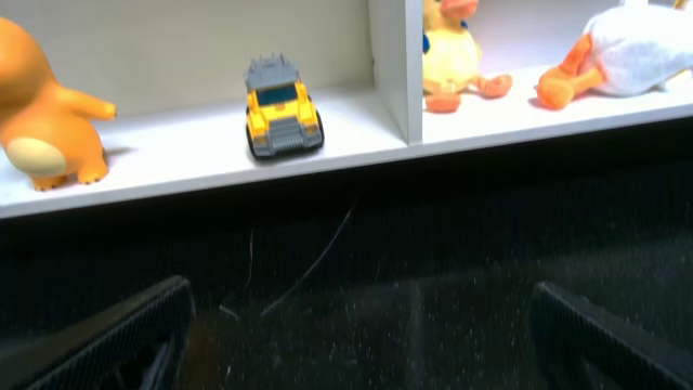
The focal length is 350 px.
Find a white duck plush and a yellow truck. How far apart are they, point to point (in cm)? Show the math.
White duck plush: pixel (629, 57), depth ≈ 29.1 cm
Yellow truck: pixel (285, 131), depth ≈ 28.5 cm
Gap in the image plane ≈ 29.3 cm
Depth gap = 29.1 - 28.5 = 0.6 cm
Distance = sqrt(gap in the image plane^2 + depth gap^2) = sqrt(29.3^2 + 0.6^2) = 29.3 cm
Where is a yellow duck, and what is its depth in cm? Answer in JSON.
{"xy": [453, 54], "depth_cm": 33.8}
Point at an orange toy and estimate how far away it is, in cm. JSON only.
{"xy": [49, 137], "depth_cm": 27.8}
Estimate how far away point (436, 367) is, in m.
0.238
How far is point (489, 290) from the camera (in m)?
0.288
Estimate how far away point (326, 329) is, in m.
0.273
